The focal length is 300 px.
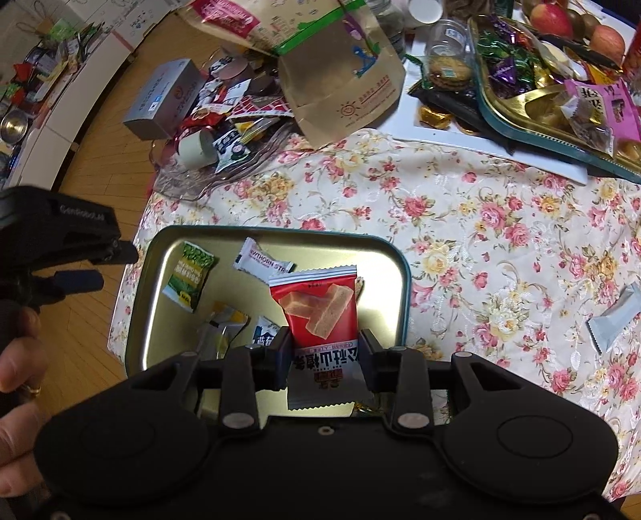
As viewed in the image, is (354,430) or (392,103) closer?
(354,430)

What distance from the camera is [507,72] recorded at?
203 millimetres

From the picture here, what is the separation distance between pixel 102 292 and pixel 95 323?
11.1 centimetres

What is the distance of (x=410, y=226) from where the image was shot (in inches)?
10.71

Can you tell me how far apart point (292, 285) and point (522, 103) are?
0.26 m

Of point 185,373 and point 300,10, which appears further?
point 300,10

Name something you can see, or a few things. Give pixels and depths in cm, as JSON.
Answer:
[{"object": "red biscuit packet", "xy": [321, 310], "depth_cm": 12.9}, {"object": "metal tin", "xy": [403, 276], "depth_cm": 25.7}]

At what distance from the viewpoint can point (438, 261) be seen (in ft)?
0.85

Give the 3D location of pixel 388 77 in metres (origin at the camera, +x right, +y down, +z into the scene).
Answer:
(0.066, -0.205, 0.279)

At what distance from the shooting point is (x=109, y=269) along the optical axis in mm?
788

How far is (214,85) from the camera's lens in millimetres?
376

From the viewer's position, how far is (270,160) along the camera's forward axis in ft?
1.05

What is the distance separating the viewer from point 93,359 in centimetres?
72.6

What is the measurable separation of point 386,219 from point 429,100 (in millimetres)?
148

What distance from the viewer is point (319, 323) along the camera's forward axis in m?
0.13

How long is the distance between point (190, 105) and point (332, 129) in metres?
0.24

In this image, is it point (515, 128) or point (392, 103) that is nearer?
point (515, 128)

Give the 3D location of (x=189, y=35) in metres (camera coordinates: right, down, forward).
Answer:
(-0.752, -1.240, 1.137)
